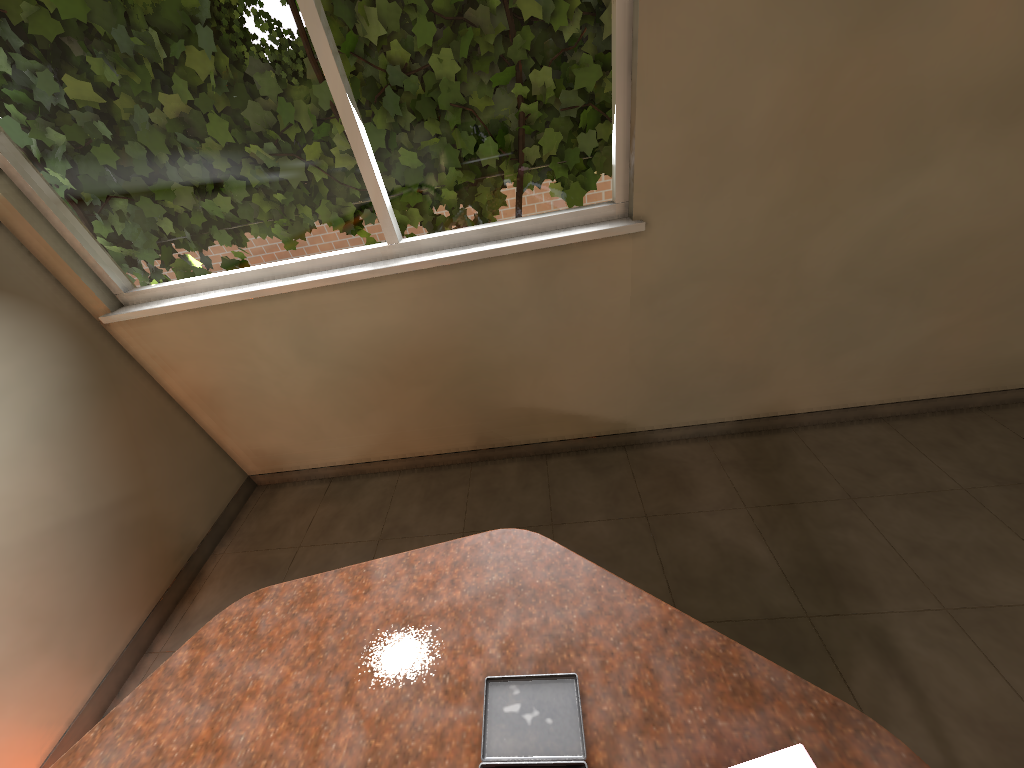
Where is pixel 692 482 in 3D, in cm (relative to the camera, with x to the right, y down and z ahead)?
(72.9, 39.8, 146.0)

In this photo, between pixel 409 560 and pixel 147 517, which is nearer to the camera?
pixel 409 560

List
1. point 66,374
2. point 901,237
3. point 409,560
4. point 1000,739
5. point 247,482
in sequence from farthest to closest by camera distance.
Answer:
point 247,482
point 66,374
point 901,237
point 1000,739
point 409,560

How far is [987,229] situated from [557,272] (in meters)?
1.29

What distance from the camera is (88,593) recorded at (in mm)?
1179

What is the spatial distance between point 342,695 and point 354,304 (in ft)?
3.59

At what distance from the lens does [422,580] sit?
0.54m

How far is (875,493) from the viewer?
130.1cm

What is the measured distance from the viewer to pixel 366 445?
1693 millimetres

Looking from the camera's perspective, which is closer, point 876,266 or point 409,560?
point 409,560

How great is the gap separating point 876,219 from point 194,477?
2660 millimetres

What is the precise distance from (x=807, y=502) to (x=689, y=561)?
512 millimetres

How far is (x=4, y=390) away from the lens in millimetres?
1056

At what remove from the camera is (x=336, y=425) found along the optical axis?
5.294 feet

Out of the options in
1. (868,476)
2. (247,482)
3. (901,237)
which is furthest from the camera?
(247,482)

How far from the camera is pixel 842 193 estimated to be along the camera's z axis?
1031 mm

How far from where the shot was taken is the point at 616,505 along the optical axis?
1.44m

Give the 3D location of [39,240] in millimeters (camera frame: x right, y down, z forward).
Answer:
(-1473, -447, 1127)

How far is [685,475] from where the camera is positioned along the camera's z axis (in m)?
1.49

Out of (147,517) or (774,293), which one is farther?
(147,517)

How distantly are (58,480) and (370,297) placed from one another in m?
1.13

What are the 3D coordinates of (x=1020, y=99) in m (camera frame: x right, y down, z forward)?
(1.266, -0.708, 0.900)

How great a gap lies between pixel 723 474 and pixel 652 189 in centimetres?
111.6
